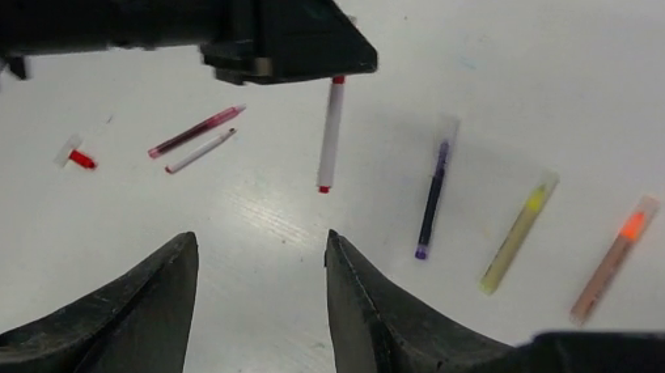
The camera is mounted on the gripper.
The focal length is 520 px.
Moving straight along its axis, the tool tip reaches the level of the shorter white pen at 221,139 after 31.6cm.
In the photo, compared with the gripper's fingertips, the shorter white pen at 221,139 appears higher.
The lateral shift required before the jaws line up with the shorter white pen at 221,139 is 5.8cm to the left.
